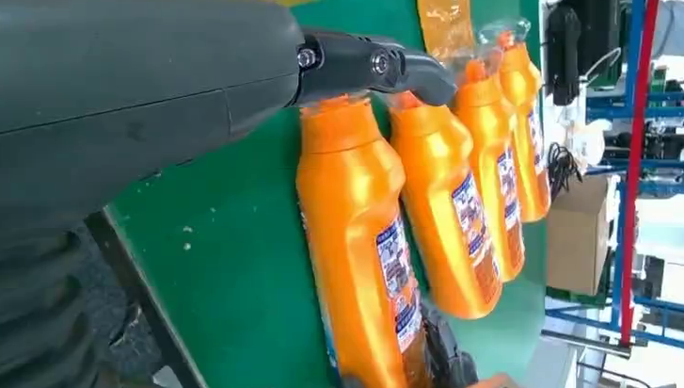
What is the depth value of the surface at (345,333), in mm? Approximately 293mm.
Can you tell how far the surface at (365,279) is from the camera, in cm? Approximately 27.8cm.
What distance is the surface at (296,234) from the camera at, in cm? Approximately 29.6cm.
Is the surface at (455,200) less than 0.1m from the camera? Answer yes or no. No.
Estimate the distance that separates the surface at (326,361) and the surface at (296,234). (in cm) Approximately 11.6cm.
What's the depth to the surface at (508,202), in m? Approximately 0.449m.
